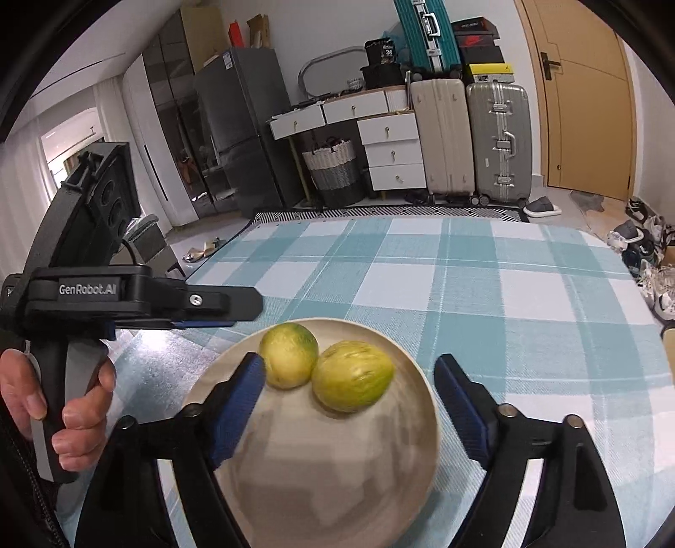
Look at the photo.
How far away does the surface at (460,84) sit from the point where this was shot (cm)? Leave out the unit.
92.6
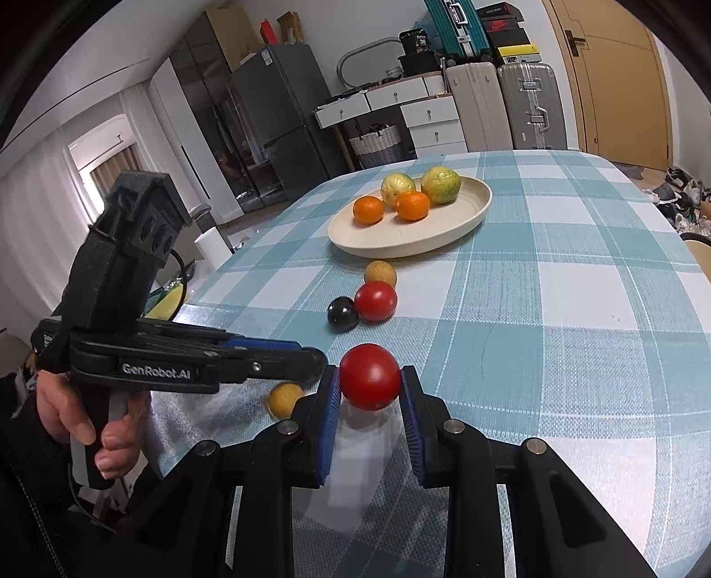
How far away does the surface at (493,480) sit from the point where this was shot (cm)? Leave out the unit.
4.7
